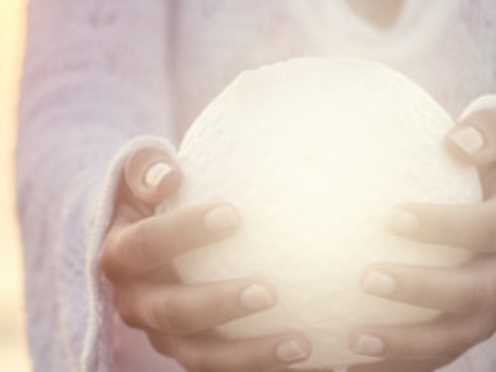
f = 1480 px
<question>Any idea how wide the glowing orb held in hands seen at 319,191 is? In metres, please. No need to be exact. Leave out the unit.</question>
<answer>0.15</answer>
